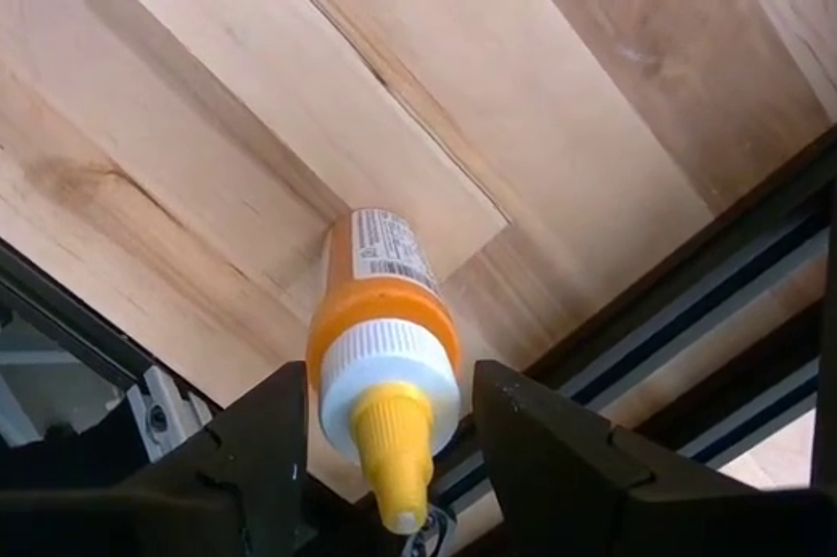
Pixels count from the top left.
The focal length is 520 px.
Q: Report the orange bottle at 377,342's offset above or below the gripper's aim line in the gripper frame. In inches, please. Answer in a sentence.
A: The up/down move of the end effector in its own frame that lines it up with the orange bottle at 377,342 is 0.5 in up.
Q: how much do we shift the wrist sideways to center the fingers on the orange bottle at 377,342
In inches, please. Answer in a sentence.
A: Lining my fingers up with the orange bottle at 377,342 takes a sideways move of 0.2 in left.
